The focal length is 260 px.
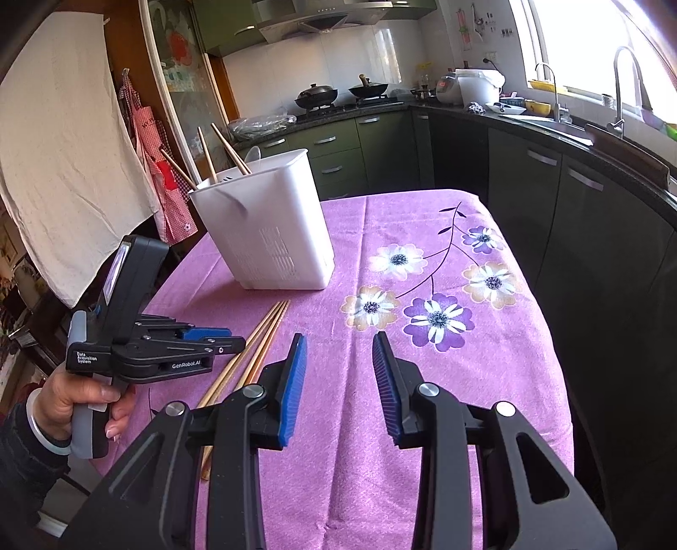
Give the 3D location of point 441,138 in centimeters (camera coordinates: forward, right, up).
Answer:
(122.2, 58.4, 78.6)

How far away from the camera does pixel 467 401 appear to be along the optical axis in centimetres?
17.5

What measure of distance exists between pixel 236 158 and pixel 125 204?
1172mm

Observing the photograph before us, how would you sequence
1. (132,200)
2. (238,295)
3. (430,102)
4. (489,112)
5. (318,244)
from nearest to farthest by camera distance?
(318,244)
(238,295)
(489,112)
(132,200)
(430,102)

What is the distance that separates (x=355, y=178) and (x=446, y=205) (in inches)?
59.43

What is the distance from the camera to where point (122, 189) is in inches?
35.63

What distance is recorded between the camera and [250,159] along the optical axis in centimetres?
28.0

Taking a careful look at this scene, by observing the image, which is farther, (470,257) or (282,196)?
(470,257)

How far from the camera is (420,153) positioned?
1618 millimetres

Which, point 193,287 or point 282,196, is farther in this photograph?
point 193,287

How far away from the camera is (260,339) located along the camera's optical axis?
279mm

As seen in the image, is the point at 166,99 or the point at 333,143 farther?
the point at 333,143

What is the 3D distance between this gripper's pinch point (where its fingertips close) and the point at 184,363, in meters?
0.121

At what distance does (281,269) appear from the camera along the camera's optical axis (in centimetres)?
30.8

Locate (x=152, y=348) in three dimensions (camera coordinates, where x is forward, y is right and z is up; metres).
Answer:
(0.145, -0.129, -0.049)

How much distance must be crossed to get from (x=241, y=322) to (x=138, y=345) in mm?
169

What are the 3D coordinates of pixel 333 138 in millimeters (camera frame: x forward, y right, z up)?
(1587, -23, 955)

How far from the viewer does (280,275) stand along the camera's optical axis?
1.034 feet

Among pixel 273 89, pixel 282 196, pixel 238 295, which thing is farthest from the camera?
pixel 273 89

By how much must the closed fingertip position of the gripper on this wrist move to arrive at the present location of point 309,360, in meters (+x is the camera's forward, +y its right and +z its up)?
(0.116, -0.027, -0.043)

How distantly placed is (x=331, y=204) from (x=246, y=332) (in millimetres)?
322

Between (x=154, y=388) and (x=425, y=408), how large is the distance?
0.326 metres

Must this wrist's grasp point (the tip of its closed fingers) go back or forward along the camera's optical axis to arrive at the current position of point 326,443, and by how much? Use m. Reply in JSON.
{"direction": "forward", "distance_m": 0.050}

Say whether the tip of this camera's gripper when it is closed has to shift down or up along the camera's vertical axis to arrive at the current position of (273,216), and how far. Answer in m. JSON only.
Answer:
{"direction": "up", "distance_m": 0.100}

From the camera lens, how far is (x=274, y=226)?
264 millimetres

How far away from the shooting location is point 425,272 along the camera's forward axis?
0.301 metres

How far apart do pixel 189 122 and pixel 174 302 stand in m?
1.264
